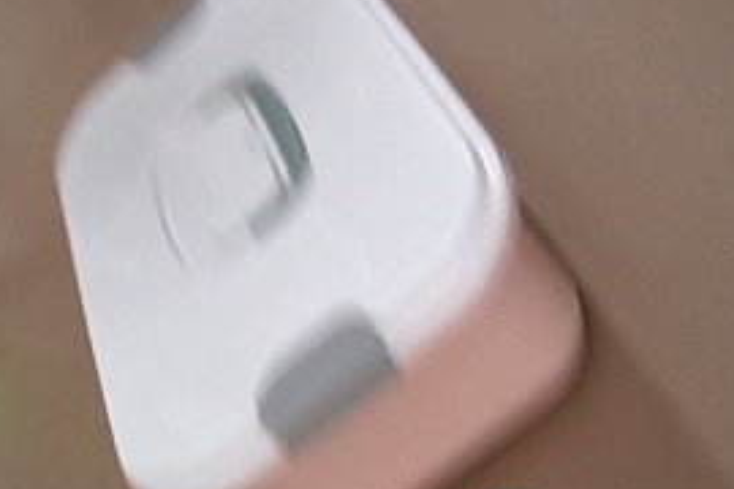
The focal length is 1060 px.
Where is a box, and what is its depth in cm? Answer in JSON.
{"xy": [327, 305], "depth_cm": 47.2}
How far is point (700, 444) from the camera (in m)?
0.487
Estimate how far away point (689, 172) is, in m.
0.564
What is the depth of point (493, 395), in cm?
51.8
